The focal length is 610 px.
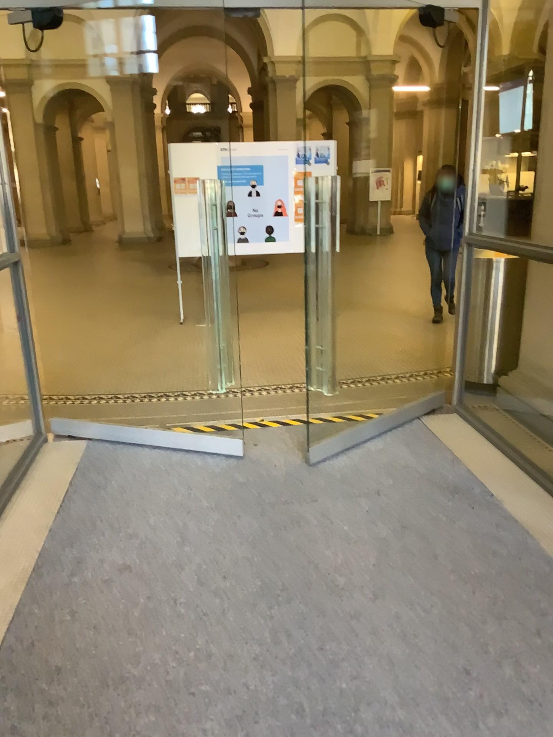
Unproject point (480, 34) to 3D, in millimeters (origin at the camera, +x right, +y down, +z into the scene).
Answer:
(1180, -1870, 3498)

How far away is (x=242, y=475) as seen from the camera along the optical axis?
3.30m

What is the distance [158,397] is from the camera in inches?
174

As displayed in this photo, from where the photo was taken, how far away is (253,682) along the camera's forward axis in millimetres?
1905

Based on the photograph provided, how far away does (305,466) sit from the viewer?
11.0 ft

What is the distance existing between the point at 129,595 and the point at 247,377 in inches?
101

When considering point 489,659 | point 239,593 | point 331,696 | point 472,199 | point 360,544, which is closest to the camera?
point 331,696

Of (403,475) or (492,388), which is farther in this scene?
(492,388)

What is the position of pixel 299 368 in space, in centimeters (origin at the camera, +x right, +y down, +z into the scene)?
(20, 7, 495)

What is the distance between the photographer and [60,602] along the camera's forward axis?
7.56 ft

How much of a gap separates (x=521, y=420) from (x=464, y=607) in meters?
1.94

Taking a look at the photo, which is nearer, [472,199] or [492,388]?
[472,199]

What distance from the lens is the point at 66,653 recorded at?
204 centimetres

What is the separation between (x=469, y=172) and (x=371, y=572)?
2.50 meters

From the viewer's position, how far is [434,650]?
201 cm

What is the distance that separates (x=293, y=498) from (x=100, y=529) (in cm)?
92

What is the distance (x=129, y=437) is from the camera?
147 inches

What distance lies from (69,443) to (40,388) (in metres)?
1.00

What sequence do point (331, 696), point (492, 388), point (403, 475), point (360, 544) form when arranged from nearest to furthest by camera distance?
point (331, 696), point (360, 544), point (403, 475), point (492, 388)

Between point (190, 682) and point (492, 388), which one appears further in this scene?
point (492, 388)

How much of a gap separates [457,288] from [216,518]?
2.16m

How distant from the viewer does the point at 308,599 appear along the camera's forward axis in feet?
7.51

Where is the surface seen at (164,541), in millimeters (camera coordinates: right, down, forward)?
(-488, 795, 2678)
